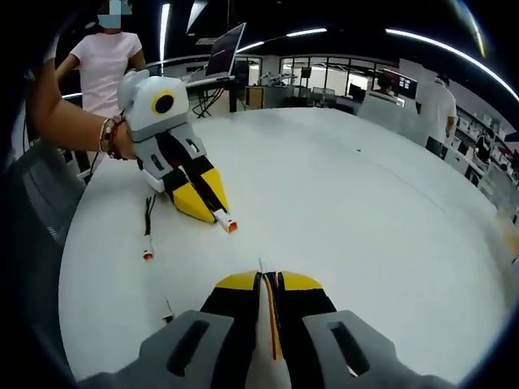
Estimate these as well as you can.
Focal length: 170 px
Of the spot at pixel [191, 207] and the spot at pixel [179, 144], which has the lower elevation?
spot at pixel [191, 207]

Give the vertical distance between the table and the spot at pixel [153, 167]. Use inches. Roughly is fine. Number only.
2

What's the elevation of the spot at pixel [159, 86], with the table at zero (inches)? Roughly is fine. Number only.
5

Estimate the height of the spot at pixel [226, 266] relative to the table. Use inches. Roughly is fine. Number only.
0

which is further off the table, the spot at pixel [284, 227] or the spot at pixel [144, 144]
spot at pixel [144, 144]

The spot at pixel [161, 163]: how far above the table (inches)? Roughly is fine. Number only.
2

